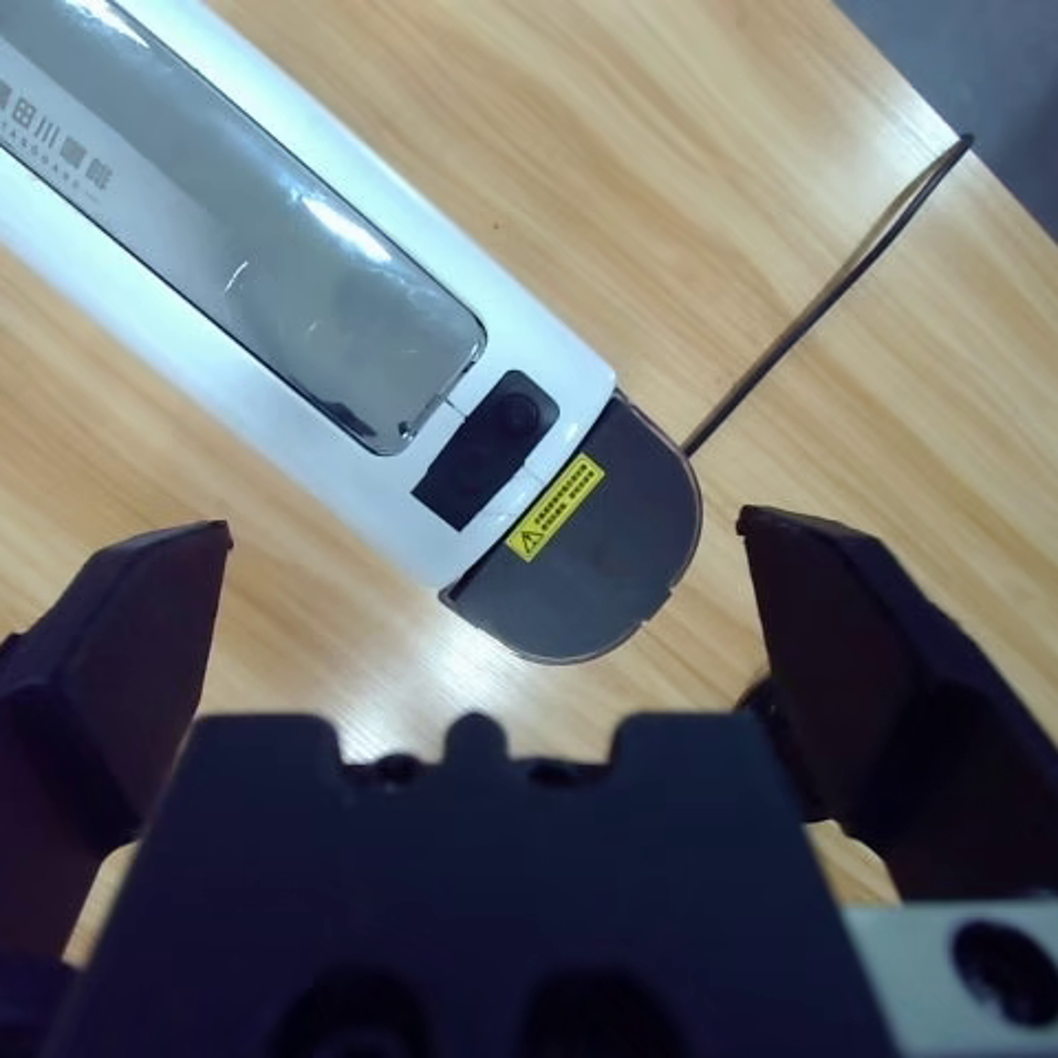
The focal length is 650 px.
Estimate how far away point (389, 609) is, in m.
0.417
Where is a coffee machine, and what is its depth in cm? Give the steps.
Pixel: (303, 331)
Endpoints: (209, 413), (405, 183)
Size in the image = √((405 − 209)² + (413 − 183)²) = 302 px
Physical size ≈ 9.3 cm
Distance from the camera = focal length × physical size / size in the image = 650 × 9.3 / 302 = 20.0 cm
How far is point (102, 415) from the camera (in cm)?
39.0
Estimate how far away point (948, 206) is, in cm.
41.3
